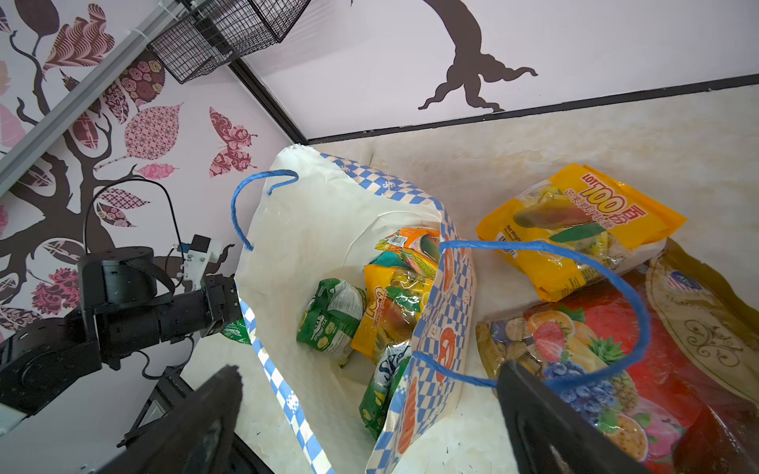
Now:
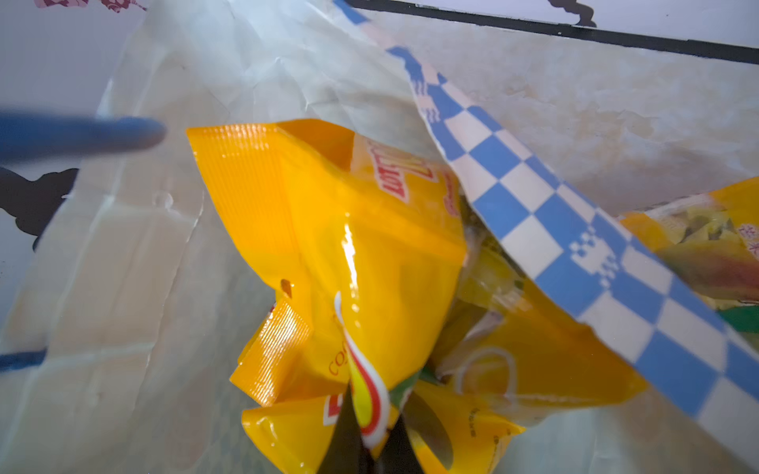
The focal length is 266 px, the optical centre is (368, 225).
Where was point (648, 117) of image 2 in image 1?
[538, 150]
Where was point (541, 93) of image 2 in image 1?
[473, 153]
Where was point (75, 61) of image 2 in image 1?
[221, 199]
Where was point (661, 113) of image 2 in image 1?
[546, 146]
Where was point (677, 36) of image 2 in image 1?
[554, 102]
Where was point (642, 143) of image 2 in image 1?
[537, 165]
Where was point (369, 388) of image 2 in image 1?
moved
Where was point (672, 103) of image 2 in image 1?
[551, 139]
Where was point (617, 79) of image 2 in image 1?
[517, 135]
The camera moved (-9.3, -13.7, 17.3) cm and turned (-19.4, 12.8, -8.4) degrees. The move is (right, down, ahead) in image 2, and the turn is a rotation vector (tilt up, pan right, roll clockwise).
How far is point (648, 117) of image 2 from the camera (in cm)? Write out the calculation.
In image 1: (538, 150)
Lens distortion: small, but non-square pixels can throw off triangulation
Depth by eye ~ 30.5 cm
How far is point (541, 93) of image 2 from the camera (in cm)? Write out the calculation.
In image 1: (473, 153)
Lens distortion: small, but non-square pixels can throw off triangulation
Depth by eye ~ 34.1 cm
